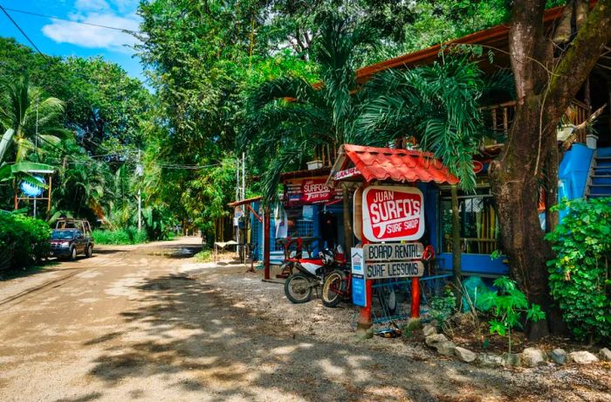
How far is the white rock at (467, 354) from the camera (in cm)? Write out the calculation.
Edges: (454, 349), (476, 358)
True span ≈ 29.2 cm
Apparent span = √((476 − 454)² + (358 − 349)²) = 24 px
Focal length ≈ 410 px
Distance from the camera = focal length × true span / apparent span = 410 × 29.2 / 24 = 498.8 cm
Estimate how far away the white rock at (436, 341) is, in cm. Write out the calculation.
Edges: (425, 343), (445, 336)
True span ≈ 28.0 cm
Apparent span = √((445 − 425)² + (343 − 336)²) = 21 px
Distance from the camera = focal length × true span / apparent span = 410 × 28.0 / 21 = 546.7 cm
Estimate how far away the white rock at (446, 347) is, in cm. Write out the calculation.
Edges: (435, 346), (456, 346)
True span ≈ 25.8 cm
Apparent span = 456 − 435 = 21 px
Distance from the camera = focal length × true span / apparent span = 410 × 25.8 / 21 = 503.7 cm
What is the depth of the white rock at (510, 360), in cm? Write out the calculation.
Edges: (502, 359), (521, 359)
True span ≈ 22.6 cm
Apparent span = 521 − 502 = 19 px
Distance from the camera = focal length × true span / apparent span = 410 × 22.6 / 19 = 487.7 cm
